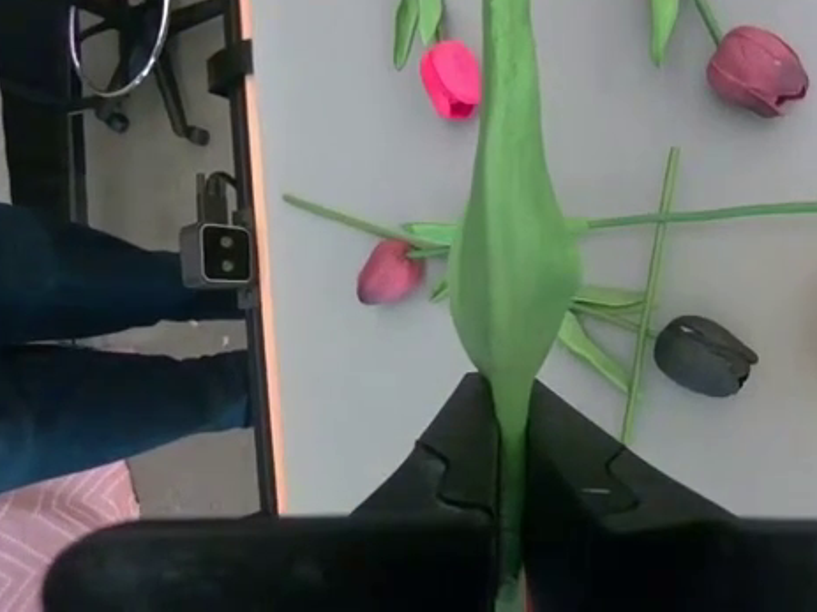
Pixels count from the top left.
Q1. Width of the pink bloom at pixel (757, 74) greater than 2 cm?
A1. yes

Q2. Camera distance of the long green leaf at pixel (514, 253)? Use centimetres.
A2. 8.4 cm

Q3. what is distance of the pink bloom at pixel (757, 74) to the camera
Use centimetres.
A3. 25.9 cm

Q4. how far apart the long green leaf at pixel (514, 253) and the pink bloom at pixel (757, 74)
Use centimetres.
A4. 23.9 cm

